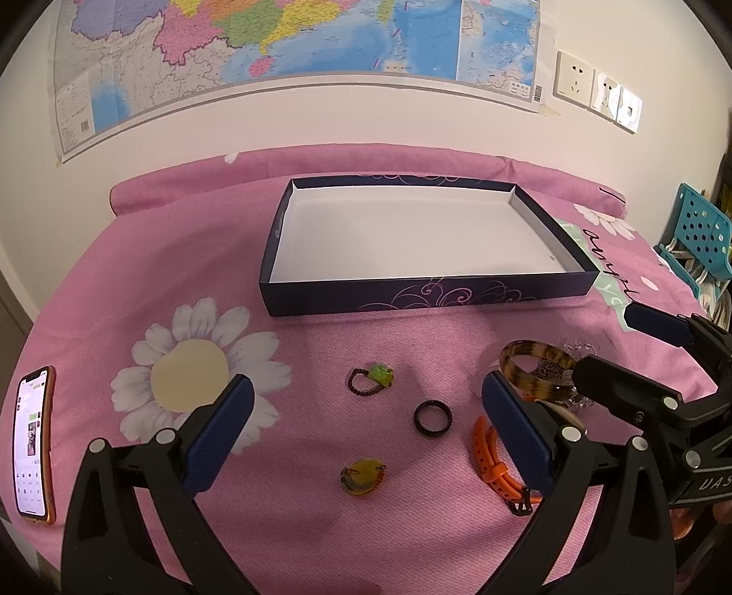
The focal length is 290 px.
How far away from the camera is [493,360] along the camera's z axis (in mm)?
177

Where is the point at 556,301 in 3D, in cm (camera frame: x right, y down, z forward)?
(17.3, 0.4, 21.6)

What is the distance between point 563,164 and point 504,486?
20.83 inches

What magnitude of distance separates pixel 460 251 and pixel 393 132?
23.2 centimetres

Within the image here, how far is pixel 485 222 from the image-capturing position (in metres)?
0.301

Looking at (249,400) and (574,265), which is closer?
(249,400)

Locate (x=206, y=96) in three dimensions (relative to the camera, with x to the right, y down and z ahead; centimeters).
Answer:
(-23.7, -29.7, 29.2)

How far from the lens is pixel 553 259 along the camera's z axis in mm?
262

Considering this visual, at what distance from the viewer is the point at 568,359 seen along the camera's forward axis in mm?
158

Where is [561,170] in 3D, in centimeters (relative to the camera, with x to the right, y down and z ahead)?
(36.2, -23.6, 39.6)

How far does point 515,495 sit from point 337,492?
94mm

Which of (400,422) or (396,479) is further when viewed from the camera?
(400,422)

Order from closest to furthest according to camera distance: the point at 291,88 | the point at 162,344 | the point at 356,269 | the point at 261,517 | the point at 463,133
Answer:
the point at 261,517
the point at 162,344
the point at 356,269
the point at 291,88
the point at 463,133

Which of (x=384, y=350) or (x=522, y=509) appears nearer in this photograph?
(x=522, y=509)

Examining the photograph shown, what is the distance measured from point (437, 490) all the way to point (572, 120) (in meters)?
0.562

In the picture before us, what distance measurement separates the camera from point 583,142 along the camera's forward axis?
350 mm

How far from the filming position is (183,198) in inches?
13.17

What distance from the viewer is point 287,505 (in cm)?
11.0

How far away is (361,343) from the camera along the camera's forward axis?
18.5cm

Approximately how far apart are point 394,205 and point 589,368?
0.271m

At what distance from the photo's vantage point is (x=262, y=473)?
0.397ft

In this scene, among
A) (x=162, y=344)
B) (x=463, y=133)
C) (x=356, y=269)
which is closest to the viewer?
(x=162, y=344)

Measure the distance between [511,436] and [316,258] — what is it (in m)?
0.205
